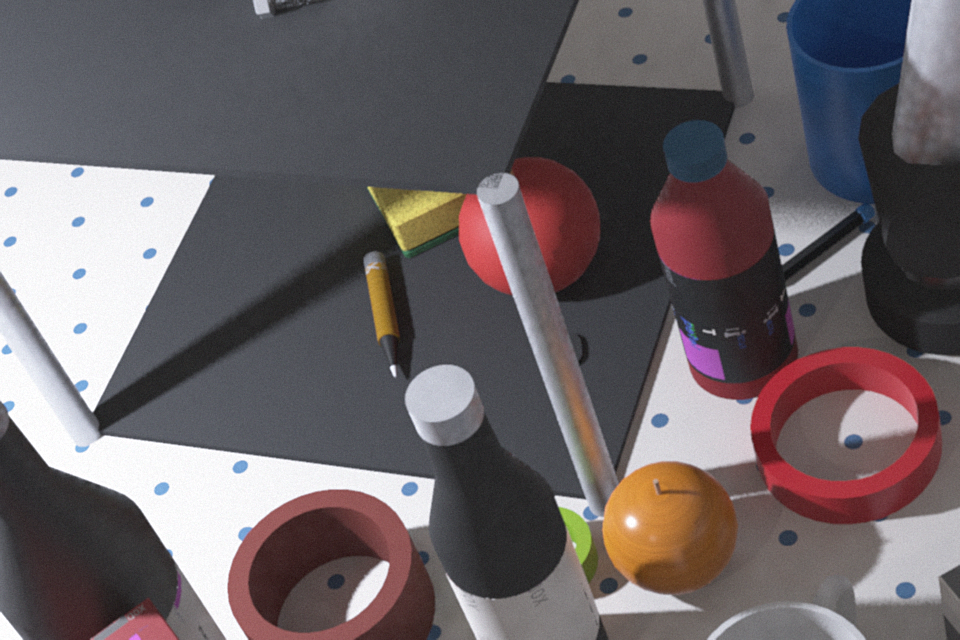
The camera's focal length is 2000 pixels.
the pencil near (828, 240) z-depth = 113.6 cm
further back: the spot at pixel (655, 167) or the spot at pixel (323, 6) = The spot at pixel (655, 167)
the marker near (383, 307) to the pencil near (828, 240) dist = 26.0 cm
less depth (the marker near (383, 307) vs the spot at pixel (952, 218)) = The spot at pixel (952, 218)
